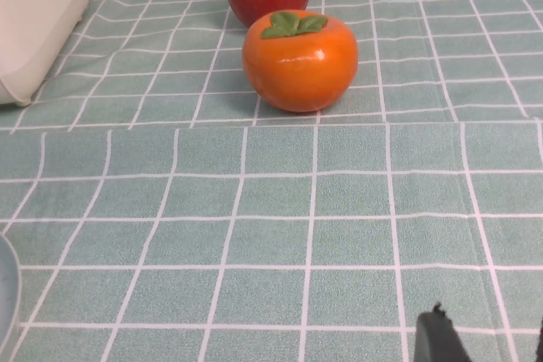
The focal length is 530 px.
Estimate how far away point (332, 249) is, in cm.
29.7
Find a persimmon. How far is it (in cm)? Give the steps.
Pixel: (300, 43)
Endpoints: (242, 56), (357, 66)
Size in the image = sqrt((357 - 242)^2 + (66 - 56)^2) = 115 px
Real size: about 8.2 cm
Depth = focal length * real size / size in the image = 530 * 8.2 / 115 = 37.8 cm
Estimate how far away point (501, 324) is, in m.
0.25
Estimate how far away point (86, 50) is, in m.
0.52
